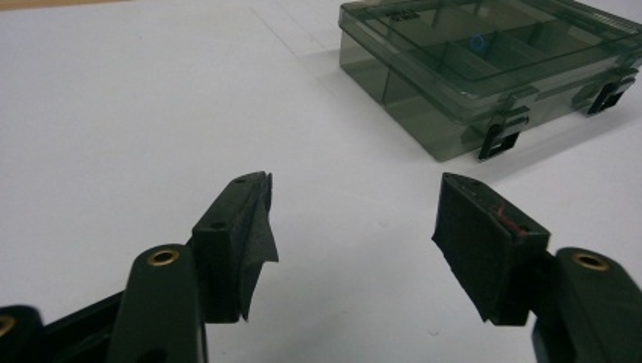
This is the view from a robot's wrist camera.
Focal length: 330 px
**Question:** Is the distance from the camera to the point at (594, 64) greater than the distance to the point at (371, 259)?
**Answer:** yep

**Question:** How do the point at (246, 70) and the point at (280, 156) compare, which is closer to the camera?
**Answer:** the point at (280, 156)

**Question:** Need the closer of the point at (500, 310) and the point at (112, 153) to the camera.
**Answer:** the point at (500, 310)

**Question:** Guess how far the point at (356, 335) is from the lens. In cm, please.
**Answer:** 13.0 centimetres

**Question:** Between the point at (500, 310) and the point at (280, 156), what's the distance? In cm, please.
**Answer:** 14.6 centimetres

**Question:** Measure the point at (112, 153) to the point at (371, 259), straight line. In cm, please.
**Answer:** 15.5 centimetres

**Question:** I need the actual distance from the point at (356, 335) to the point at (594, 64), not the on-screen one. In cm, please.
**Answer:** 21.8 centimetres

